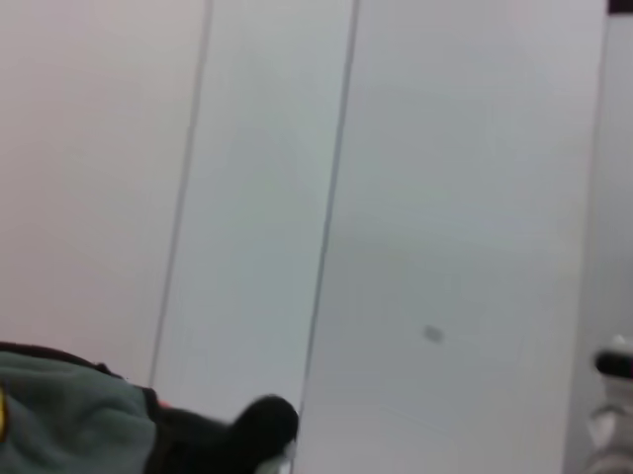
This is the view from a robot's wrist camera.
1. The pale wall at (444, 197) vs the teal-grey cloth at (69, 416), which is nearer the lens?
the teal-grey cloth
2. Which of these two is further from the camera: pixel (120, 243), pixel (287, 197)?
pixel (287, 197)
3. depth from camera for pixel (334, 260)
98.2 centimetres
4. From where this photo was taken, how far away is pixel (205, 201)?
66.6 centimetres
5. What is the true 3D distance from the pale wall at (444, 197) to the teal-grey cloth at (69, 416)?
71.1 centimetres
